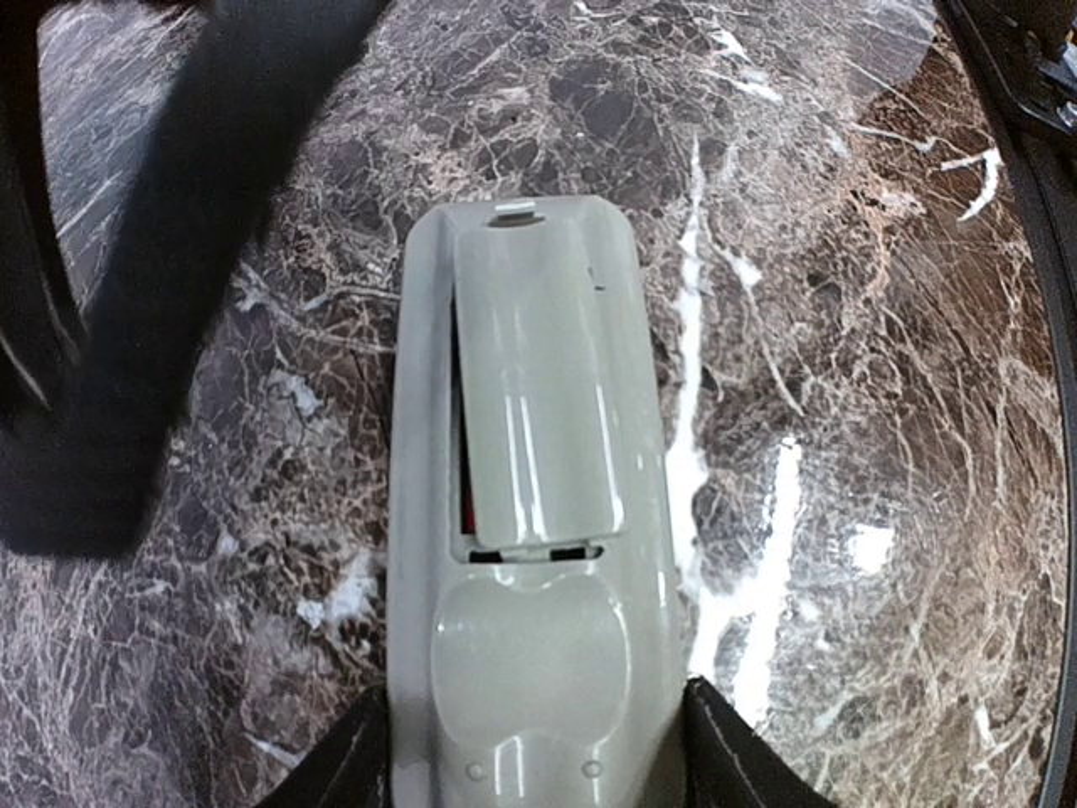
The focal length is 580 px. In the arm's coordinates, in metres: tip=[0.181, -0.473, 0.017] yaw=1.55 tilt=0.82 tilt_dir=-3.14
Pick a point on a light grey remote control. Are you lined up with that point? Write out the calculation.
Light grey remote control: pixel (539, 659)
Spot straight below the gripper: (537, 712)
Offset right in the picture ≈ 0.001 m
Offset up in the picture ≈ 0.010 m
Picture right, in the arm's axes = (cos(yaw), sin(yaw)) = (cos(1.55), sin(1.55)) = (0.021, 1.000)
Picture up, in the arm's axes = (-sin(yaw), cos(yaw)) = (-1.000, 0.021)
Move = offset right · picture right + offset up · picture up = 0.001 · (0.021, 1.000) + 0.010 · (-1.000, 0.021) = (-0.010, 0.001) m
Target = tip + move = (0.181, -0.473) + (-0.010, 0.001) = (0.171, -0.472) m
Length of the move = √((-0.010)² + 0.001²) = 0.010 m
Lined up (within 0.02 m)? 0.010 < 0.02, so yes
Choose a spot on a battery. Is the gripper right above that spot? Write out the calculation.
Battery: pixel (468, 520)
Spot straight below the gripper: (537, 712)
Offset right in the picture ≈ -0.010 m
Offset up in the picture ≈ 0.032 m
Picture right, in the arm's axes = (cos(yaw), sin(yaw)) = (cos(1.55), sin(1.55)) = (0.021, 1.000)
Picture up, in the arm's axes = (-sin(yaw), cos(yaw)) = (-1.000, 0.021)
Move = offset right · picture right + offset up · picture up = -0.010 · (0.021, 1.000) + 0.032 · (-1.000, 0.021) = (-0.032, -0.009) m
Target = tip + move = (0.181, -0.473) + (-0.032, -0.009) = (0.149, -0.482) m
Length of the move = √((-0.032)² + (-0.009)²) = 0.033 m
Lined up (within 0.02 m)? 0.033 ≥ 0.02, so no
